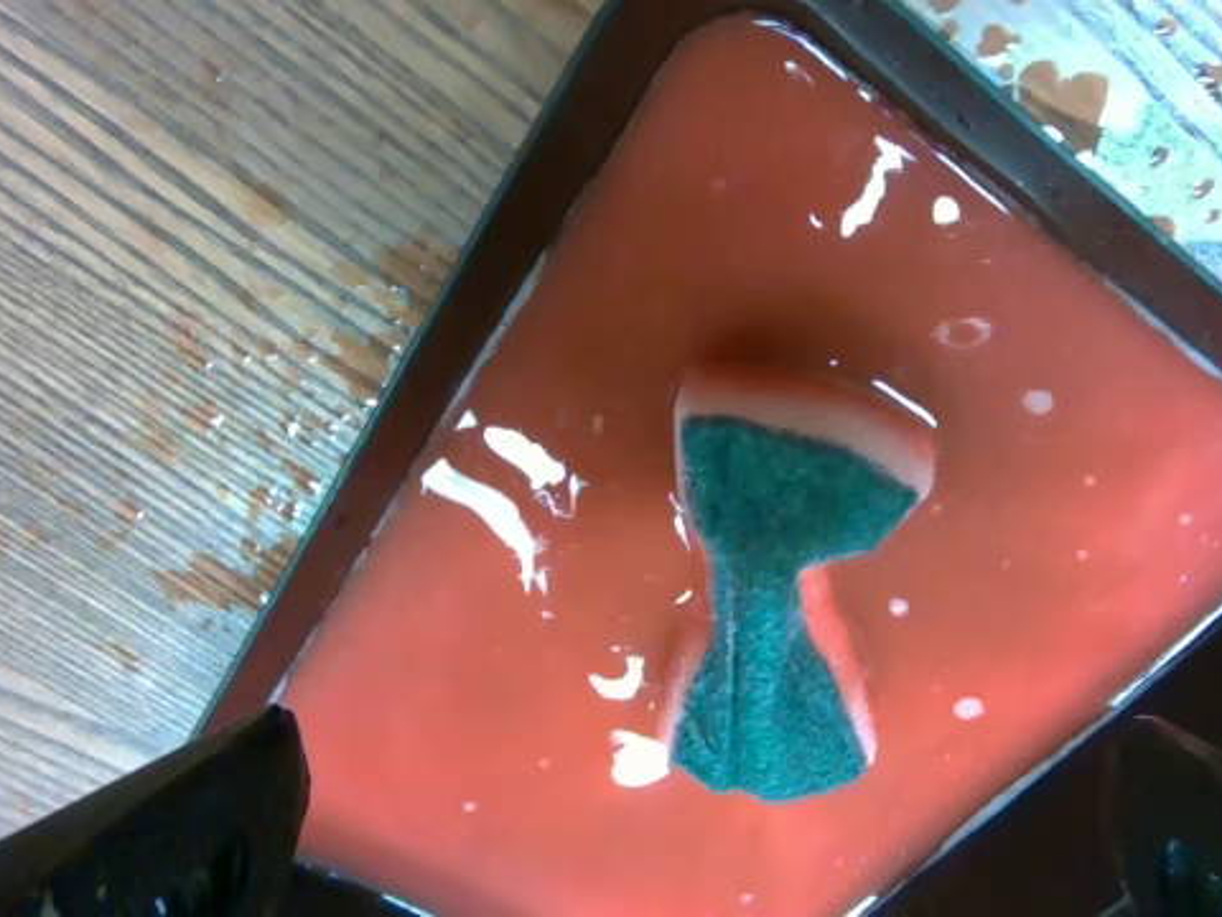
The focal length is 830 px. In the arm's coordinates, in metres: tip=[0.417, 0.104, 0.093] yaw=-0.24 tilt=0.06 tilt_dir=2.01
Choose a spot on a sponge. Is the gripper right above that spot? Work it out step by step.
Sponge: pixel (803, 457)
Where the gripper would land: (718, 497)
Gap right in the picture ~ 0.015 m
Gap up in the picture ~ 0.010 m
Picture right, in the arm's axes = (cos(yaw), sin(yaw)) = (cos(-0.24), sin(-0.24)) = (0.971, -0.238)
Picture up, in the arm's axes = (-sin(yaw), cos(yaw)) = (0.238, 0.971)
Move = gap right * picture right + gap up * picture up = 0.015 * (0.971, -0.238) + 0.010 * (0.238, 0.971) = (0.017, 0.006) m
Goal = tip + move = (0.417, 0.104) + (0.017, 0.006) = (0.434, 0.110) m
Distance to move = sqrt(0.017**2 + 0.006**2) = 0.018 m
Lined up (within 0.02 m)? 0.018 < 0.02, so yes
